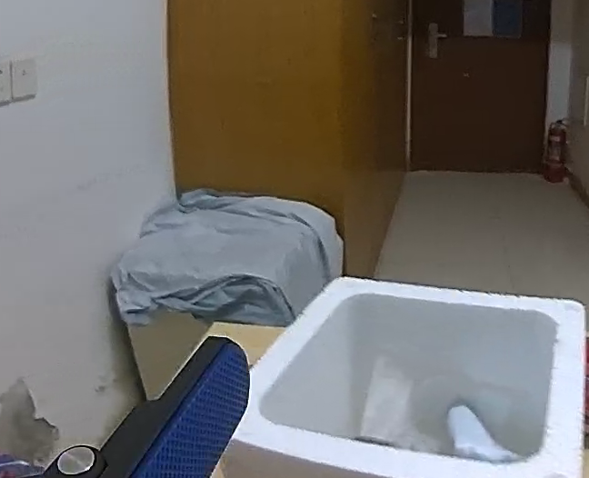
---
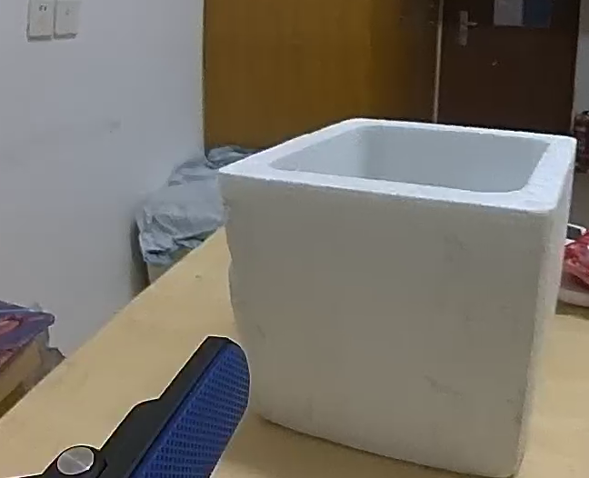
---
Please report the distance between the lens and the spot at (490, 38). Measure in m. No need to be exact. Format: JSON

{"result_m": 3.8}

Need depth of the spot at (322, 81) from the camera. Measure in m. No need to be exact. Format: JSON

{"result_m": 1.7}

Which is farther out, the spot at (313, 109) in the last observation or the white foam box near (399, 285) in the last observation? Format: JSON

{"result": "spot at (313, 109) in the last observation"}

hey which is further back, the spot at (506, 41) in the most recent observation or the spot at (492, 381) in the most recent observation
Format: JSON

{"result": "spot at (506, 41) in the most recent observation"}

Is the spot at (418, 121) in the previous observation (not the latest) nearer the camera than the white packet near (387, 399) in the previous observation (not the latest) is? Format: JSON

{"result": false}

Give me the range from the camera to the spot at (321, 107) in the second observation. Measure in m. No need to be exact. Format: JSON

{"result_m": 1.8}

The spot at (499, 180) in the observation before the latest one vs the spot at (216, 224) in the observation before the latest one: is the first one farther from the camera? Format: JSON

{"result": true}

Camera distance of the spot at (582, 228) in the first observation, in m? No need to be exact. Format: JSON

{"result_m": 2.9}

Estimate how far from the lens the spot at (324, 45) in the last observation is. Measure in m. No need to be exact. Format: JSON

{"result_m": 1.7}

